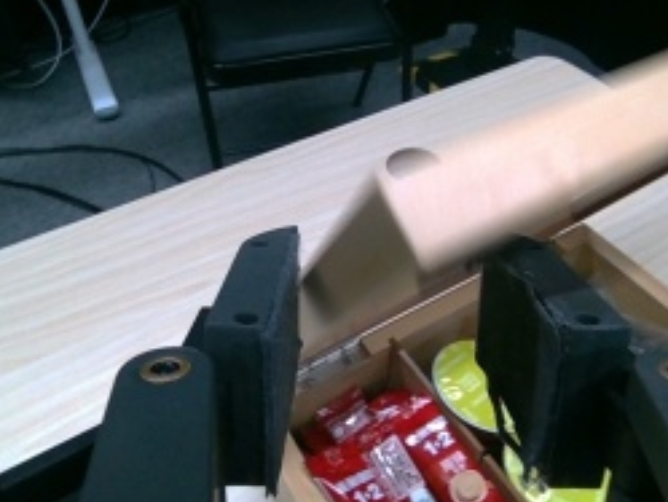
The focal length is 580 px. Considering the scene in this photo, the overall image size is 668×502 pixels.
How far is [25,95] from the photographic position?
1.792m

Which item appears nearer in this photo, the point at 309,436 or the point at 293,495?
the point at 293,495

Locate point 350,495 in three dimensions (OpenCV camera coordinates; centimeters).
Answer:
(0.7, 10.0, 23.9)

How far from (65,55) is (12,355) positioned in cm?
186.5

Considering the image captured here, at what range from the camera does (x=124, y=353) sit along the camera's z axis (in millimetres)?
379

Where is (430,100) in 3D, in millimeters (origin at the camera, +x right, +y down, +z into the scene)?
(97, -150, 581)

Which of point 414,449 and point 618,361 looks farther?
point 414,449

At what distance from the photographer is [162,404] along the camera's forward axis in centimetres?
6.4

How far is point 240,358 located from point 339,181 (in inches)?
16.84

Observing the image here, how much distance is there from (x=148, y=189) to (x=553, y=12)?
119.1 centimetres

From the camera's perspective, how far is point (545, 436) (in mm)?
77

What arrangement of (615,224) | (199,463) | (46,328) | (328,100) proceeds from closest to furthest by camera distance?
(199,463) < (46,328) < (615,224) < (328,100)

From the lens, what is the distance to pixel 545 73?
0.613m

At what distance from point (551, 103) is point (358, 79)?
132.9 cm

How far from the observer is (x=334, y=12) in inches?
46.45

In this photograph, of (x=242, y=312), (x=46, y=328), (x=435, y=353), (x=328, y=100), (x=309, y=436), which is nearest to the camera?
(x=242, y=312)

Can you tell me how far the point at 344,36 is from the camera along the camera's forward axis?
1132 millimetres

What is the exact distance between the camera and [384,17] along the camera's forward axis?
3.826 feet

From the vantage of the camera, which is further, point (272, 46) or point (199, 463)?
point (272, 46)

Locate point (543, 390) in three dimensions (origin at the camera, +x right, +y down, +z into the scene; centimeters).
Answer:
(2.8, 1.9, 7.7)

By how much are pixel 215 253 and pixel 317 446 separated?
0.199 metres

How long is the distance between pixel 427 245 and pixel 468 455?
0.196 meters

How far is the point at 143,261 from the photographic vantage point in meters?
0.435
